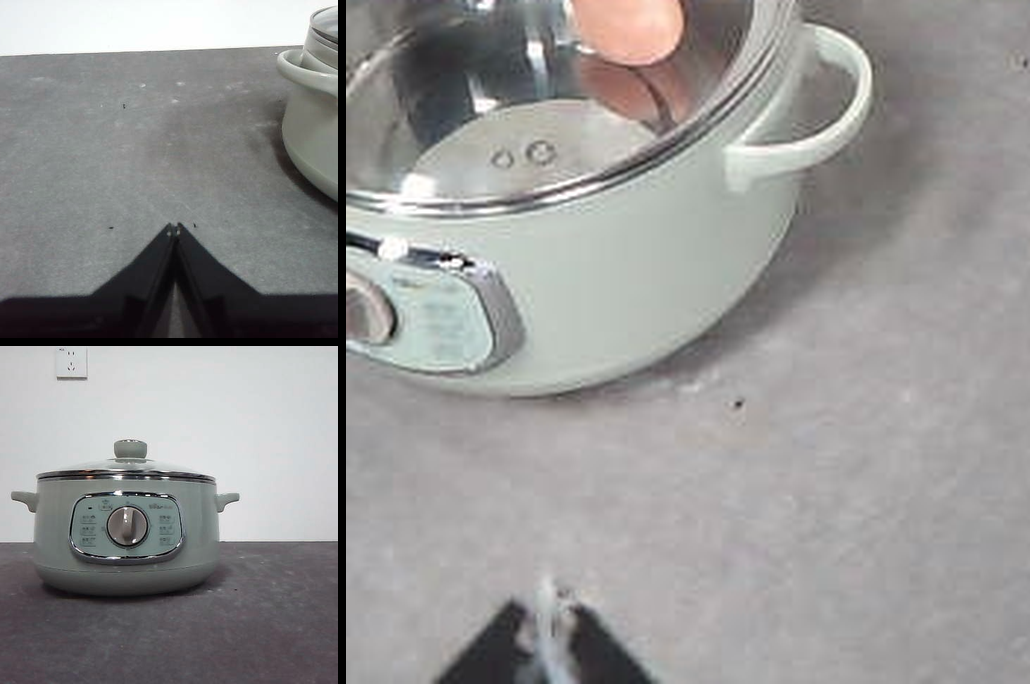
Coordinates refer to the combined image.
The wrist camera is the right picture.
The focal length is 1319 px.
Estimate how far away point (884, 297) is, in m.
0.57
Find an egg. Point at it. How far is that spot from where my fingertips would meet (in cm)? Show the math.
Where the fingertips would meet: at (555, 629), depth ≈ 13.4 cm
Egg: at (628, 10), depth ≈ 58.8 cm
Forward = object depth - fingertip depth = 58.8 - 13.4 = 45.4 cm
Right of the fingertips ≈ 3.2 cm
Down from the fingertips ≈ -18.8 cm
Total distance = √(forward² + right² + down²) = √(45.4² + 3.2² + (-18.8)²) = 49.2 cm
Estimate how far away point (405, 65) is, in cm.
62.1
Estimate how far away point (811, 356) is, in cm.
56.2
